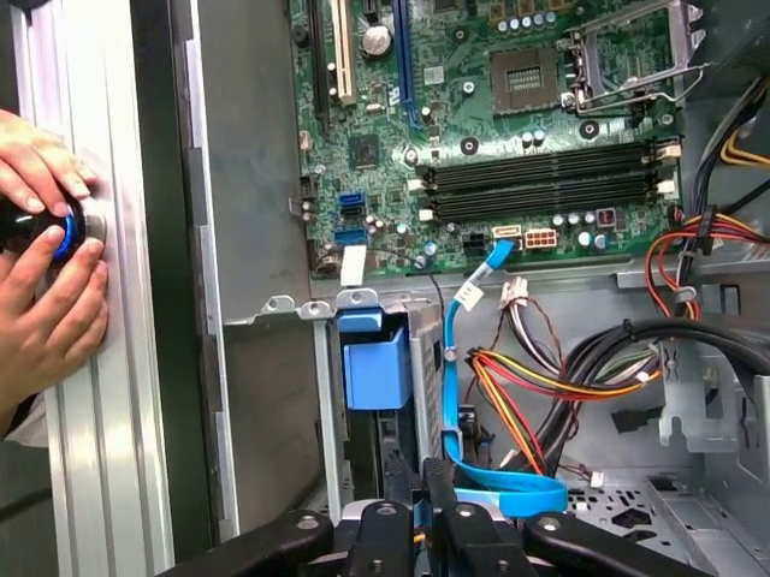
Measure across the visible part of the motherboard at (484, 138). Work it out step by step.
Real size ~ 24.4 cm
Edge pixels: (298, 139), (677, 137)
Size in pixels = sqrt((677 - 298)**2 + (139 - 137)**2) = 379 px
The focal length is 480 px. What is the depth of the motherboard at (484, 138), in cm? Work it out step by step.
Distance = focal length * real size / size in pixels = 480 * 24.4 / 379 = 30.9 cm
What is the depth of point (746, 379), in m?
0.206
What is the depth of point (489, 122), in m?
0.315
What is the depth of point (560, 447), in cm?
25.8
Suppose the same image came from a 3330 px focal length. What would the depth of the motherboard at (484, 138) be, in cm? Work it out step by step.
Distance = focal length * real size / size in pixels = 3330 * 24.4 / 379 = 214.4 cm
